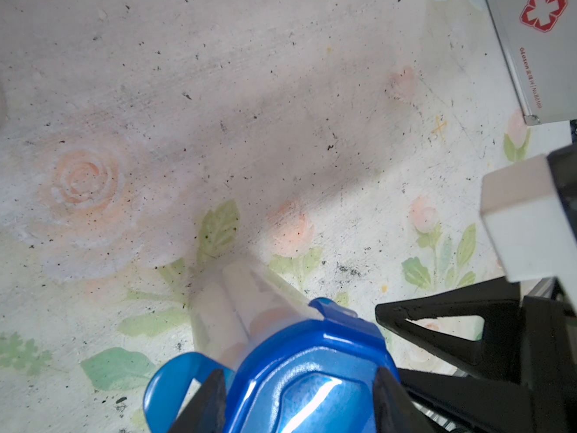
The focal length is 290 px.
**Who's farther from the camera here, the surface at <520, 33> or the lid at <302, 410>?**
surface at <520, 33>

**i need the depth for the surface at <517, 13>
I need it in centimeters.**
30.7

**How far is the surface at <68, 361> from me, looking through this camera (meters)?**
0.208

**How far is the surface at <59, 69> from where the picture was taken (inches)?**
7.5

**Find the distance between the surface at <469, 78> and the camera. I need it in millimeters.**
326

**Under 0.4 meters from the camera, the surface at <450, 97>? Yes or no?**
Yes.

